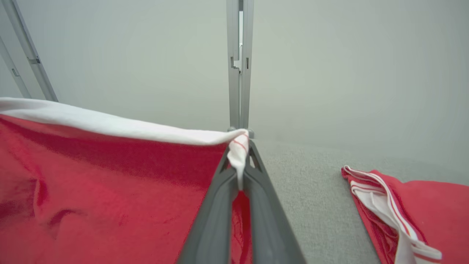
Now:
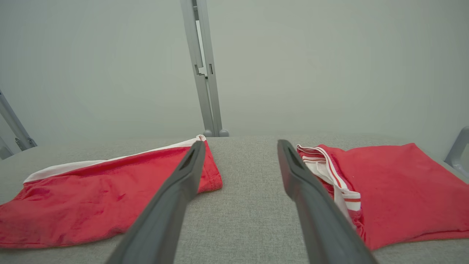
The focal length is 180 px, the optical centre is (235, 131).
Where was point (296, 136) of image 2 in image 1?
[335, 151]
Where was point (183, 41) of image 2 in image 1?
[221, 31]
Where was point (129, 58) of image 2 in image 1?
[164, 42]
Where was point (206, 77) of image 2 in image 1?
[240, 71]
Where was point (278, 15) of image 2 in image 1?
[332, 12]
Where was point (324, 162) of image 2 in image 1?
[380, 195]
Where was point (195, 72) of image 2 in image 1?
[229, 65]
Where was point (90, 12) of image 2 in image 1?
out of view
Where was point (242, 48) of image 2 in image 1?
[285, 45]
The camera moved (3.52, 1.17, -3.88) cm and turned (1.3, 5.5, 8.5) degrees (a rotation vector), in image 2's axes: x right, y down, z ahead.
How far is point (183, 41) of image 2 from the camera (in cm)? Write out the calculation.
In image 1: (221, 31)
Lens distortion: small
Corrected for the turn = (221, 31) rotated by (-1.3, -5.5, -8.5) degrees = (189, 39)
Shift in x = 189 - 183 = 6 px, too small to triangulate
Estimated depth: about 61.3 cm
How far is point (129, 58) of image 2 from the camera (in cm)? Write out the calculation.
In image 1: (164, 42)
Lens distortion: small
Corrected for the turn = (164, 42) rotated by (-1.3, -5.5, -8.5) degrees = (131, 56)
Shift in x = 131 - 129 = 2 px, too small to triangulate
Estimated depth: about 65.9 cm
